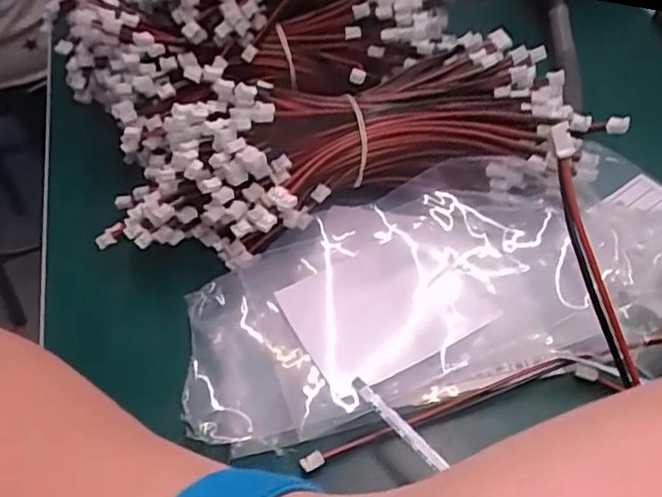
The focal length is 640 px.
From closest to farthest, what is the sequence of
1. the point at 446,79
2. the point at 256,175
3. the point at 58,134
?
the point at 256,175
the point at 446,79
the point at 58,134

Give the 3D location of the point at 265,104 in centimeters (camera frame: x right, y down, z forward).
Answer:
(-2.4, -5.4, 24.0)

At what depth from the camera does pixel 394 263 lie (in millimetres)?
243

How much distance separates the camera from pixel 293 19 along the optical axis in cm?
29.1

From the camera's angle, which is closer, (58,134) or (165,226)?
(165,226)

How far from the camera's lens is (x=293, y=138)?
9.73 inches

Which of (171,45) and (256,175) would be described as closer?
(256,175)

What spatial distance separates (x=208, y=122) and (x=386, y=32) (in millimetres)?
92

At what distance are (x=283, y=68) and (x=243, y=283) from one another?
0.106 m

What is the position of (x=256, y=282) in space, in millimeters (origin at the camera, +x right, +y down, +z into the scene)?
(-29, 13, 248)

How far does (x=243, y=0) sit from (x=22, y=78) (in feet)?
2.255

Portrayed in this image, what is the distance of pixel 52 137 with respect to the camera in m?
0.452

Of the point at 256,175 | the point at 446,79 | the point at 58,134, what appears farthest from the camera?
the point at 58,134

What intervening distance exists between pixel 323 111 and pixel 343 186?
0.108 ft

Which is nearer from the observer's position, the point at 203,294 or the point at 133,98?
the point at 203,294

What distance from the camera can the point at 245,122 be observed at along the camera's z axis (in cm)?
23.7

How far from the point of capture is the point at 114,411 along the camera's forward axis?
17.8cm

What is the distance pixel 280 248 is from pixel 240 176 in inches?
1.30

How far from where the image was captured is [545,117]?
0.816 ft

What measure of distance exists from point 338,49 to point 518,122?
0.086 metres

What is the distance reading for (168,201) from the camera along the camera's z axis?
259mm

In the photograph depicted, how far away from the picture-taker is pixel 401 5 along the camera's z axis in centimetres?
28.3

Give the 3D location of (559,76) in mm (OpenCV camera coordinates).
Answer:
(94, -71, 265)
